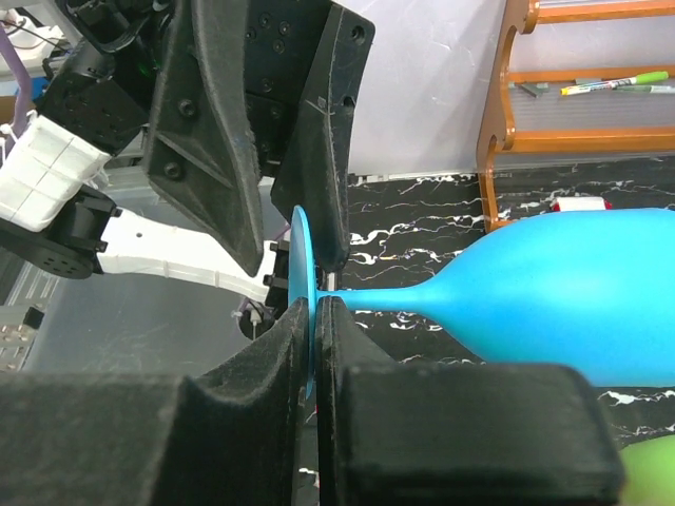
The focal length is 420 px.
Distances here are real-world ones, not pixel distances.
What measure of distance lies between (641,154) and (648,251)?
0.671 meters

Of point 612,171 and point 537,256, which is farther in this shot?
point 612,171

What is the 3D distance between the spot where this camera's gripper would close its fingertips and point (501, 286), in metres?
0.072

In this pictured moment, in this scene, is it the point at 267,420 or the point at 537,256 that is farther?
the point at 537,256

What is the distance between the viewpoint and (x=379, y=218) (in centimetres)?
69.4

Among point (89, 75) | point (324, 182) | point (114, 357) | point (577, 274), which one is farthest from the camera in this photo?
point (114, 357)

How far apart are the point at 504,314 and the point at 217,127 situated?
0.447 feet

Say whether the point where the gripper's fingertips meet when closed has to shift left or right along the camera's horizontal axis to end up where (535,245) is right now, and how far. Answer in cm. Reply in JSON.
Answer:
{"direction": "right", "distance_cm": 8.6}

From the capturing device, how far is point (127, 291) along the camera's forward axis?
0.696 meters

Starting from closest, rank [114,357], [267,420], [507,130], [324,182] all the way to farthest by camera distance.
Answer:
[267,420]
[324,182]
[507,130]
[114,357]

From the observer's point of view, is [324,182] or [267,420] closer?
[267,420]

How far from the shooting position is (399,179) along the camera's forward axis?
733mm

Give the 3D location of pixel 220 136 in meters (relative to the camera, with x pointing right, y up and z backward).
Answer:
(-0.048, 0.049, -0.168)

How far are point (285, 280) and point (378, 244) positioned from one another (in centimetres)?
22.6

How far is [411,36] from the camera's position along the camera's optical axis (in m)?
0.567

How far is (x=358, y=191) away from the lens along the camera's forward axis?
28.84 inches

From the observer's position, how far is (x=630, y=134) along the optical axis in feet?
1.660

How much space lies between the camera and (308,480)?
1.648 feet

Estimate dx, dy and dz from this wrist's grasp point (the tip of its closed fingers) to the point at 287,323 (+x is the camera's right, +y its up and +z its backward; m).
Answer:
(-0.006, -0.001, 0.038)

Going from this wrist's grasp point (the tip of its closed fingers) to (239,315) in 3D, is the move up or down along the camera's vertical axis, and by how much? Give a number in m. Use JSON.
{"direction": "down", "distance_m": 0.073}

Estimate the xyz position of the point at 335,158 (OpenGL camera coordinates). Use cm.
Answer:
(-0.1, 4.5, -18.8)

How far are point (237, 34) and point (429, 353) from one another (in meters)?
0.485

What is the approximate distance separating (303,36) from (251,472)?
18.7 cm

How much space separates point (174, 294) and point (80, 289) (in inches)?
7.20

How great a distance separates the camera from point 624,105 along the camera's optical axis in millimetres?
554

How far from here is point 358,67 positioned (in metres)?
0.199

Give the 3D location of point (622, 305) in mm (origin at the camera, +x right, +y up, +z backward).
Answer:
(104, -18, -149)
